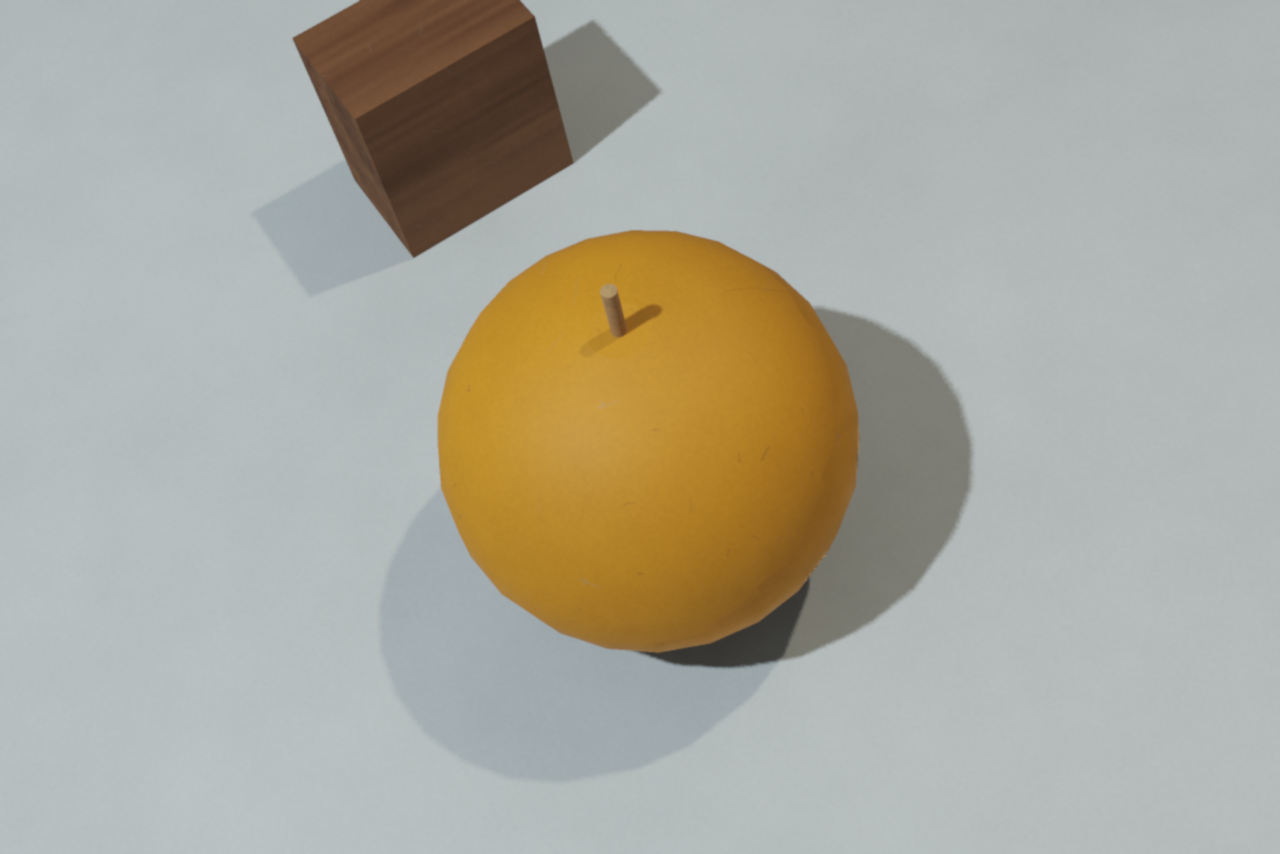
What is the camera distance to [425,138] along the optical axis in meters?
0.32

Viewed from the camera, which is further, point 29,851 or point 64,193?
point 64,193

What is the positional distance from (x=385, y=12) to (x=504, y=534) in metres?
0.12

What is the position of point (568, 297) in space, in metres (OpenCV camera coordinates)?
(-0.011, -0.020, 0.257)

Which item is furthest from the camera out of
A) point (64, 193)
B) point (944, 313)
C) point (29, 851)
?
point (64, 193)

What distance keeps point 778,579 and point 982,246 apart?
10.1cm

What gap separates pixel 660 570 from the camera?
0.25 m

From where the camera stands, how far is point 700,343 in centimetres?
24.9

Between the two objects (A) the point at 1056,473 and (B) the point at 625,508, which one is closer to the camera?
(B) the point at 625,508

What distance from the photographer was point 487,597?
30.3cm

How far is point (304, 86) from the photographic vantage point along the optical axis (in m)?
0.38

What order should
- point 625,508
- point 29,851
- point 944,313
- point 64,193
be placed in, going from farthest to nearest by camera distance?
point 64,193 → point 944,313 → point 29,851 → point 625,508

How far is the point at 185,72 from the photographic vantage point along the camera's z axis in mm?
385

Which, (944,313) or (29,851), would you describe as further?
(944,313)

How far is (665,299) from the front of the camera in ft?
0.83

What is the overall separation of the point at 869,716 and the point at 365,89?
14.7 centimetres

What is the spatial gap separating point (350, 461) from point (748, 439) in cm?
10.4

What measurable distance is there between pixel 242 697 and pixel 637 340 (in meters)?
0.11

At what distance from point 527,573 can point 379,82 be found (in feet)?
0.36

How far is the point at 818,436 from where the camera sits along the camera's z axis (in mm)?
255

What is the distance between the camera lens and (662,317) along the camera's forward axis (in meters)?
0.25

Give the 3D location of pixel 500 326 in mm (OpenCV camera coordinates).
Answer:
(-22, -16, 260)

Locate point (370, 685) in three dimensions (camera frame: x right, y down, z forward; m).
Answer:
(-0.048, 0.046, 0.297)
